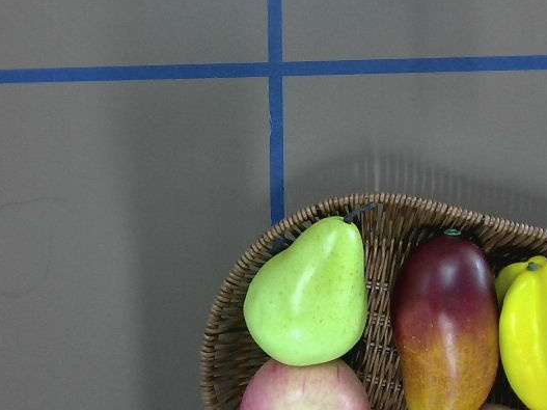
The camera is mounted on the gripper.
is the green pear at (306, 298) thinner than 0.17 m across Yes.
So which is further, the basket at (401, 222) or the green pear at (306, 298)? basket
what's the real distance the green pear at (306, 298) to the basket at (401, 222)
[m] 0.084
